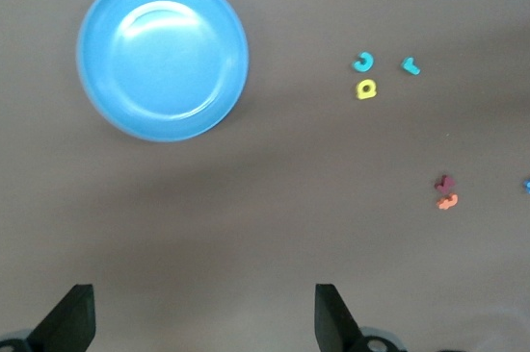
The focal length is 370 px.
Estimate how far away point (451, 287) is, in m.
0.621
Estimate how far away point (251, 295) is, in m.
0.575
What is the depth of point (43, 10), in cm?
43.5
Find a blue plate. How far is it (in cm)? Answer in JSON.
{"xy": [162, 56], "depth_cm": 46.1}
